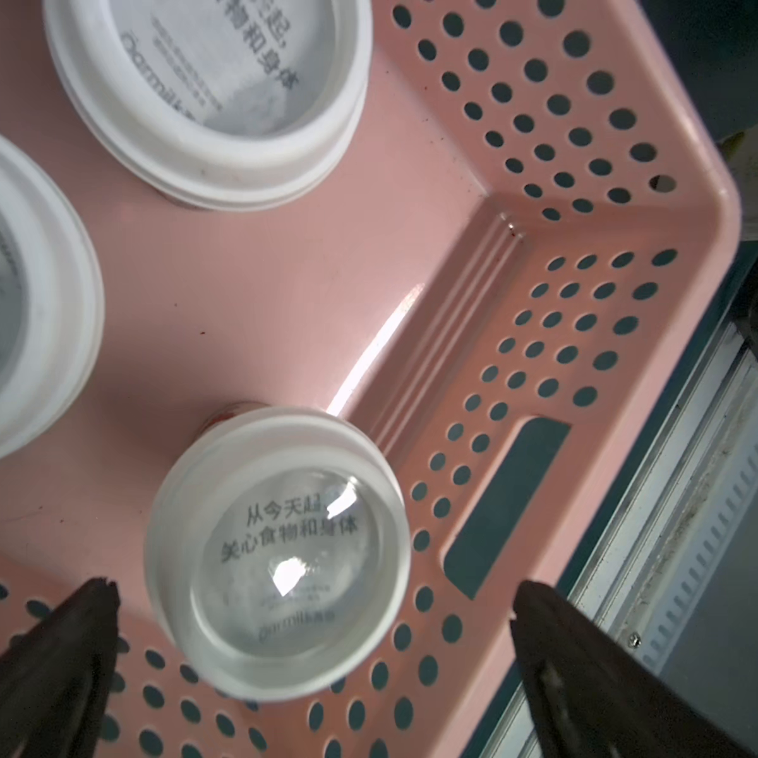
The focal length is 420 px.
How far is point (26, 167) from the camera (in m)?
0.083
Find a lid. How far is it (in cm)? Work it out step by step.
Position in the image: (275, 556)
Edges: (169, 633), (389, 469)
Span in the image = sqrt((389 - 169)**2 + (633 - 469)**2) = 274 px
True span ~ 6.4 cm
Distance = focal length * true span / span in the image = 420 * 6.4 / 274 = 9.8 cm
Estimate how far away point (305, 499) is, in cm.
10.8
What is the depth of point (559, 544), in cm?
13.5
